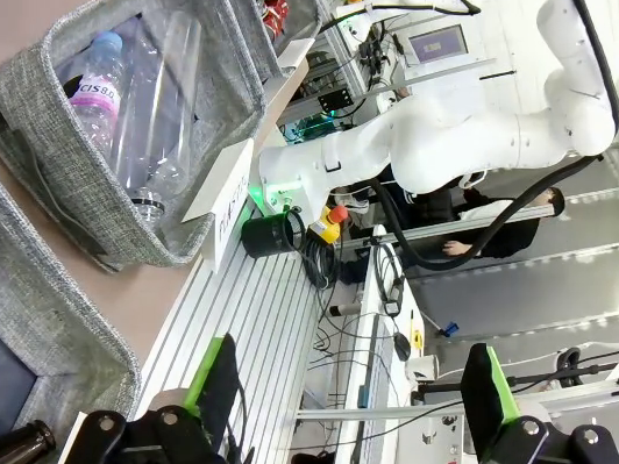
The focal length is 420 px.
proximity winner the spot at pixel (539, 351) vs the spot at pixel (236, 440): The spot at pixel (236, 440).
distance camera to the spot at pixel (70, 255): 33.2 centimeters.
depth reading for the spot at pixel (119, 101): 37.9 centimeters.
the spot at pixel (255, 358) vs the spot at pixel (580, 293) nearer: The spot at pixel (255, 358).
the spot at pixel (603, 287) camera depth: 257.7 centimeters.
measured distance the spot at pixel (580, 293) to the spot at pixel (236, 440): 290.4 centimeters.
